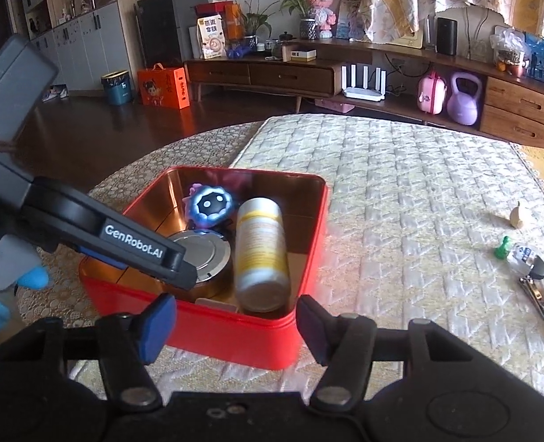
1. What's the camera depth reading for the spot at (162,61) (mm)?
2286
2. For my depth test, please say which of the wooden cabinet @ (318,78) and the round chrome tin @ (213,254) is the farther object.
wooden cabinet
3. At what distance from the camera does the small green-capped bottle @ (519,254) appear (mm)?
282
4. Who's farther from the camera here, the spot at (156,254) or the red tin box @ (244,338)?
red tin box @ (244,338)
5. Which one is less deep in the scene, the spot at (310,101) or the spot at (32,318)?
spot at (32,318)
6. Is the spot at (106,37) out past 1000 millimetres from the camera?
yes
